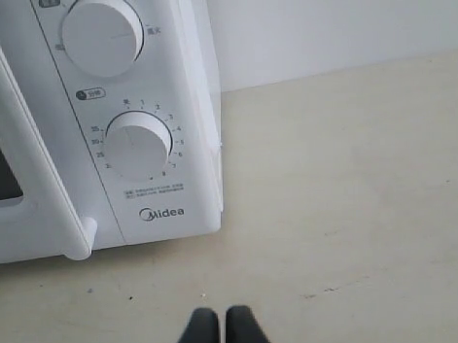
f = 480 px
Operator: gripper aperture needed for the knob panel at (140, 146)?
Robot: About 4.6 centimeters
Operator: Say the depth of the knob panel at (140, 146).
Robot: About 32.4 centimeters
